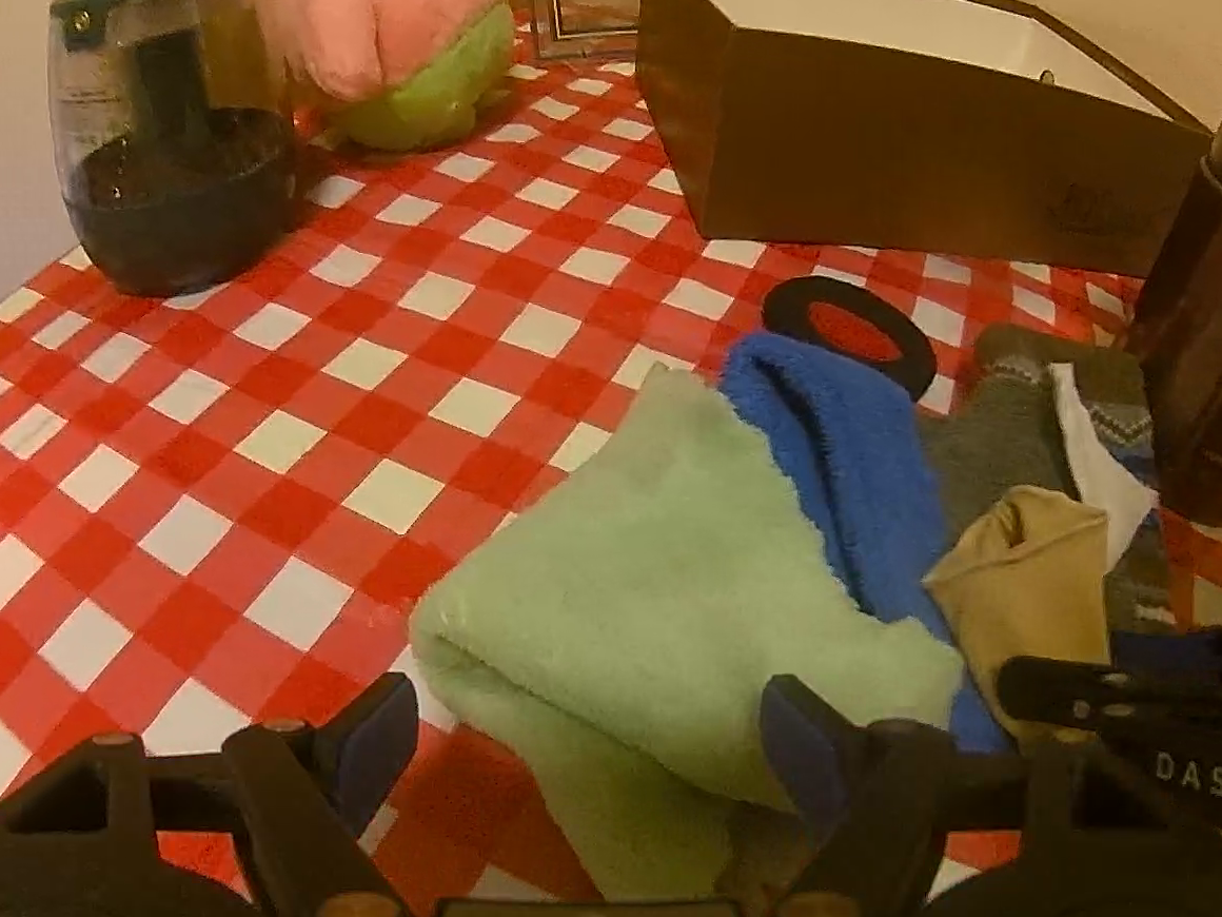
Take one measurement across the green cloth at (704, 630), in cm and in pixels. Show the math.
Real span ≈ 9.8 cm
Edge pixels: (537, 781), (816, 531)
Apparent span = √((816 - 537)² + (781 - 531)²) = 375 px
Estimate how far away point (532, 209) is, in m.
0.397
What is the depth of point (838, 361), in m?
0.233
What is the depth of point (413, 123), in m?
0.404
